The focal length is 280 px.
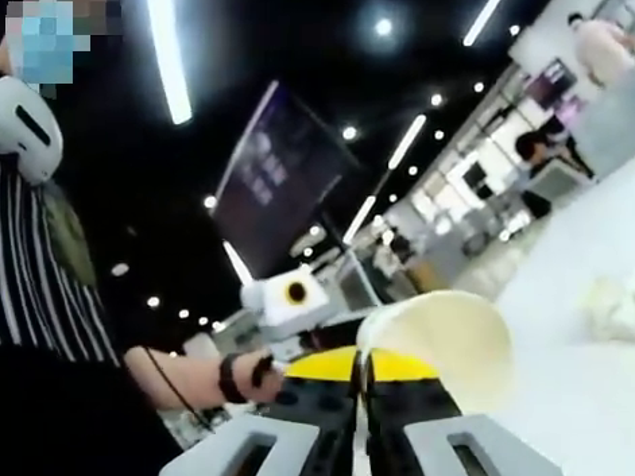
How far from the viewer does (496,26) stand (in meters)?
2.934

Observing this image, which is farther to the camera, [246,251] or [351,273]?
[246,251]

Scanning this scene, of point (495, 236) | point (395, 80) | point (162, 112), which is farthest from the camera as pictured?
point (495, 236)

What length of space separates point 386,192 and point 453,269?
2287 millimetres

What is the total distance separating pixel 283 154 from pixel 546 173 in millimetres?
1798

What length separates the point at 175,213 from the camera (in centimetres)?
328.0

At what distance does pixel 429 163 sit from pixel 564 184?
4778 mm

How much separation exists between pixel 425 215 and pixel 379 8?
14.563 ft

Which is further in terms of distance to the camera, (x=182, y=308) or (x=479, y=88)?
(x=182, y=308)

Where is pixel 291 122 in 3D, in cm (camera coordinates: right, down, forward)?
(-7.0, -28.6, 67.2)

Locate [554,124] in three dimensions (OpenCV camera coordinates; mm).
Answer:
(4048, -1960, 3402)

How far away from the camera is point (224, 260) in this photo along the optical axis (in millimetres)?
4838

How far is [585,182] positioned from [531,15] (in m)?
4.296

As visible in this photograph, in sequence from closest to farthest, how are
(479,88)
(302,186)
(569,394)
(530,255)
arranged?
1. (569,394)
2. (302,186)
3. (530,255)
4. (479,88)

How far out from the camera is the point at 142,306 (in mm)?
4393

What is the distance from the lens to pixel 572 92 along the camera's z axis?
1.726 metres

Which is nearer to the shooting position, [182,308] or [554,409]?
[554,409]

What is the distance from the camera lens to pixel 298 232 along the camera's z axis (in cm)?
78.8

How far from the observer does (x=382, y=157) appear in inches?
193.39

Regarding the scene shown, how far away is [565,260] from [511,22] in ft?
16.523

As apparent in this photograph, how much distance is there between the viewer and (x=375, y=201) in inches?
249.70

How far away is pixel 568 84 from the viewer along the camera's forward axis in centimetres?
168.3

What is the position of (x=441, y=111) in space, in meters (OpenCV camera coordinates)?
(2.284, -2.399, 4.650)
